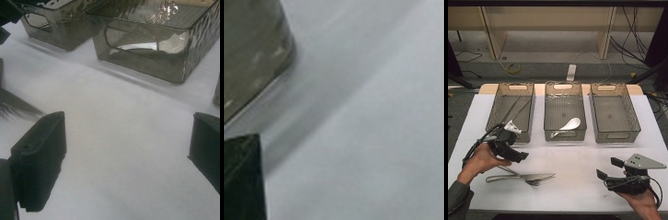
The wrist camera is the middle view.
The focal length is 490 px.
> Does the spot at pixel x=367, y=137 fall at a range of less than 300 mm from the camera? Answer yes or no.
yes
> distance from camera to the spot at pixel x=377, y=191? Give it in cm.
Estimated at 17.2 cm.
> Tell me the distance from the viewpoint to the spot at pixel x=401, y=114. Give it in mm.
180 mm, roughly.
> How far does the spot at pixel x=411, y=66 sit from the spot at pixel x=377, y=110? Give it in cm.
Estimated: 2.1 cm.
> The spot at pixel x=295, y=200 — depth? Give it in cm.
About 17.4 cm.
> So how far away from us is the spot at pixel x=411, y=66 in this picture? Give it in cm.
About 18.5 cm.
